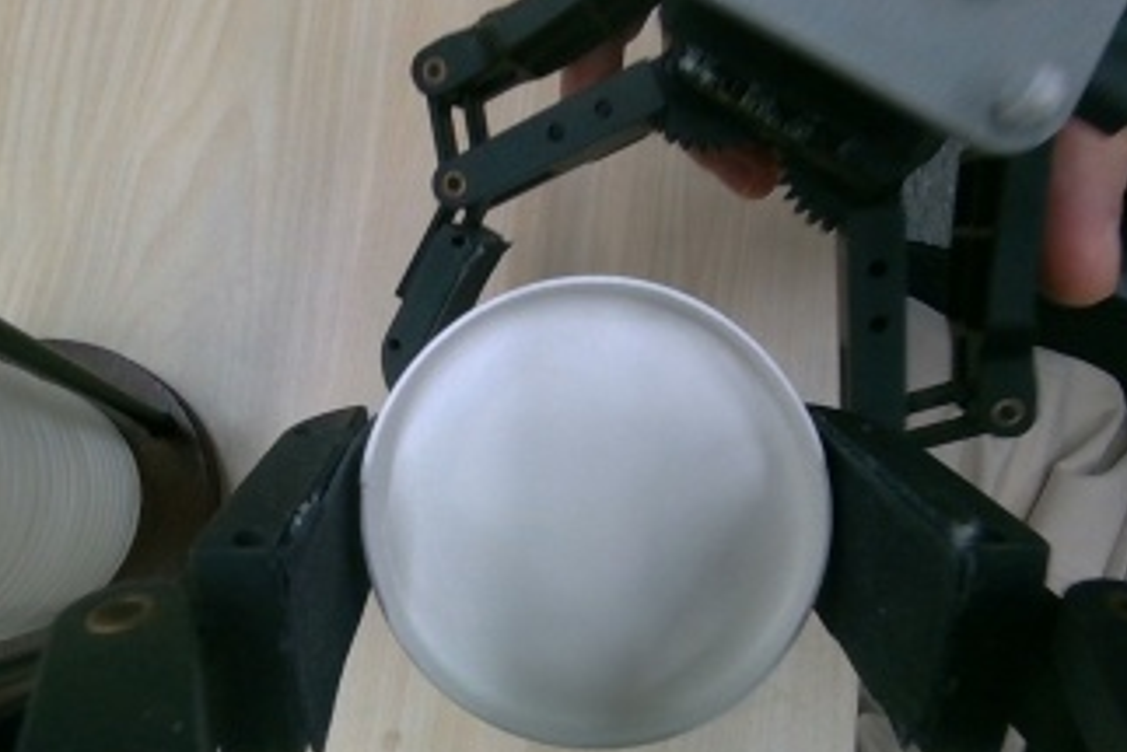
I'm curious how wide the white paper cup at x=596, y=491 is. Write numbers in words.

Two inches

